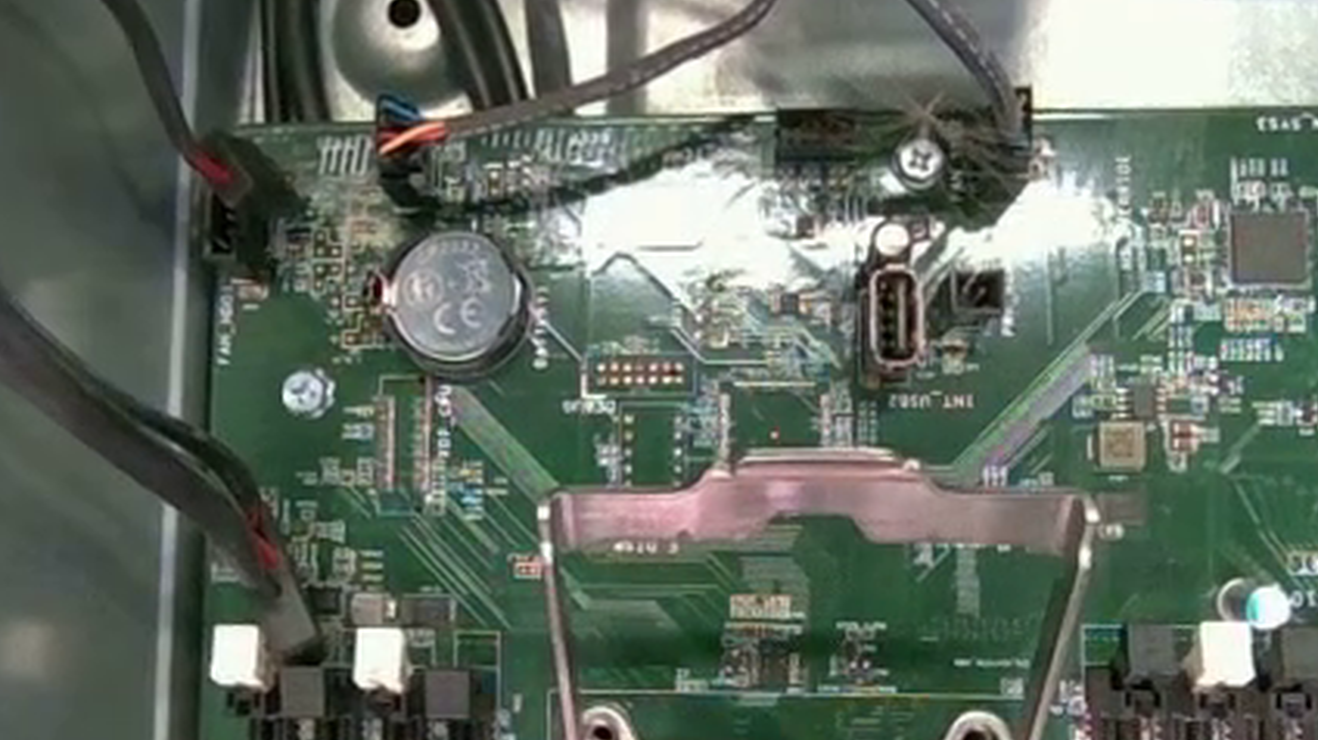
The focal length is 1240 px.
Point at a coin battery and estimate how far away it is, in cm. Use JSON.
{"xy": [455, 300], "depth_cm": 18.2}
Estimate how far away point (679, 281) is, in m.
0.185
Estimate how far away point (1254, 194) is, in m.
0.185
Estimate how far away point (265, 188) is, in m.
0.184
